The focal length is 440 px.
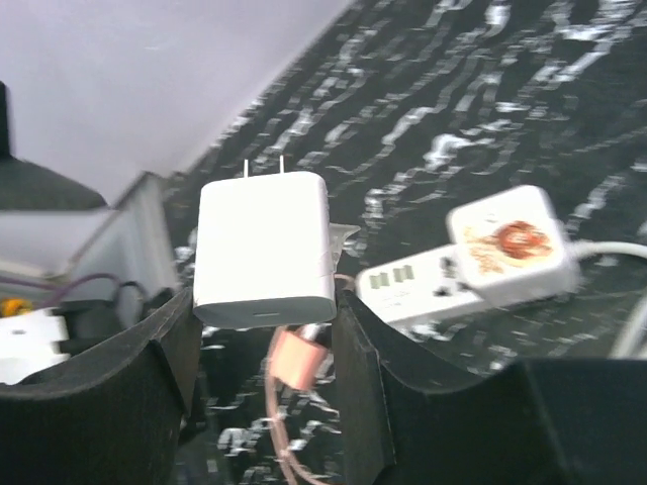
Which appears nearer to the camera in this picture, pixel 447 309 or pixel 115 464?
pixel 115 464

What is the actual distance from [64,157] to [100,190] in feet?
0.27

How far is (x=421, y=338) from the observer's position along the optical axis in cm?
37.2

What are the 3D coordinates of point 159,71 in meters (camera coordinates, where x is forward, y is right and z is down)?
(0.573, -0.221, -0.230)

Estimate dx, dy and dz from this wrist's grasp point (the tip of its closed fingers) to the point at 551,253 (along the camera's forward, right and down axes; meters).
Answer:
(0.105, 0.146, -0.013)

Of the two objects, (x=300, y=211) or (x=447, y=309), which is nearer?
(x=300, y=211)

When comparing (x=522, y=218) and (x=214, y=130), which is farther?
(x=214, y=130)

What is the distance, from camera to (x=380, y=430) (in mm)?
72

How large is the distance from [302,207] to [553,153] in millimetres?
299

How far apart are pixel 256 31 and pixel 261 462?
52.8cm

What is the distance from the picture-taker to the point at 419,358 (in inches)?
3.37

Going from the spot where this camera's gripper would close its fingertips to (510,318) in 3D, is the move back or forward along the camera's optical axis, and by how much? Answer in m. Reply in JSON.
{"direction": "forward", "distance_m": 0.192}

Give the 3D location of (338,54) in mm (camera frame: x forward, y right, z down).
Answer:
(532, 17, -227)

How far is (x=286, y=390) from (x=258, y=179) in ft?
1.08

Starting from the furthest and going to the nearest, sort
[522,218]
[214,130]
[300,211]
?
1. [214,130]
2. [522,218]
3. [300,211]

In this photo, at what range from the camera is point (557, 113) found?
0.37 m

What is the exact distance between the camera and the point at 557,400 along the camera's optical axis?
34mm

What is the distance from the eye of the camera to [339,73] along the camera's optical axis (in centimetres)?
52.1

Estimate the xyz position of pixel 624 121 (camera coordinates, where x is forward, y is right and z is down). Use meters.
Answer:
(0.340, 0.221, -0.089)

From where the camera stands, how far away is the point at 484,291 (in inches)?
10.77

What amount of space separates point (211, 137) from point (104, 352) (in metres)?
0.59

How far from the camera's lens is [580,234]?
0.33 m

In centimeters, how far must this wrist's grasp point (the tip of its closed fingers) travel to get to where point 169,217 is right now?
52.4

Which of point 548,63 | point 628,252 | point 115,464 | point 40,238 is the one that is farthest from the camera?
point 40,238

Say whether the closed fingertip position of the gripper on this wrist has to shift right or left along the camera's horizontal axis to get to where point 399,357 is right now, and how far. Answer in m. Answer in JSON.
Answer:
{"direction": "right", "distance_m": 0.034}

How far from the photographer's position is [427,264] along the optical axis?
35.6 cm

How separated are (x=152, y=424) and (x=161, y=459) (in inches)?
0.49
